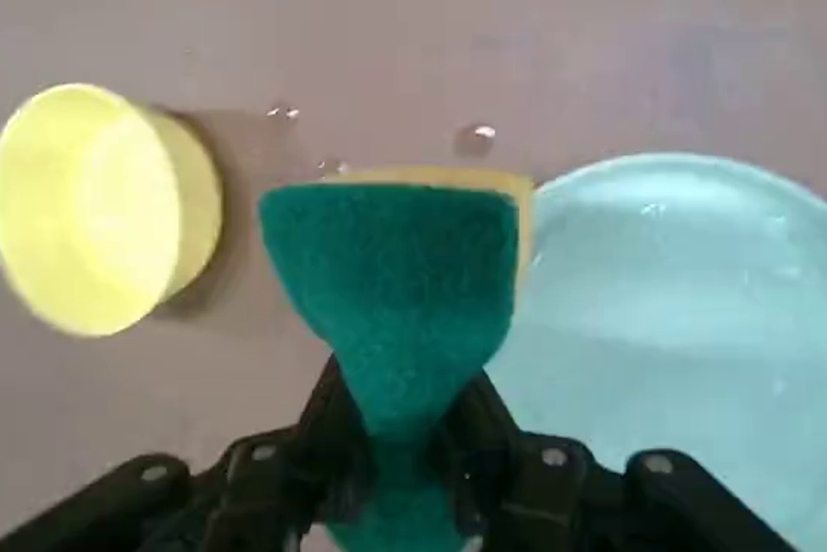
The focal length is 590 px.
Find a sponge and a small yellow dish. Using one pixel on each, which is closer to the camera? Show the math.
Sponge: at (393, 259), depth ~ 11.0 cm
Small yellow dish: at (105, 206), depth ~ 32.1 cm
Compare the depths: 11.0 < 32.1
Answer: sponge
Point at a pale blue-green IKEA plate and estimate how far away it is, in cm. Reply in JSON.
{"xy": [708, 314], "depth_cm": 23.8}
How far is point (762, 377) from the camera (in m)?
0.233
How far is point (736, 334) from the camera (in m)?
0.235
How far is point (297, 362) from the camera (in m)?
0.301
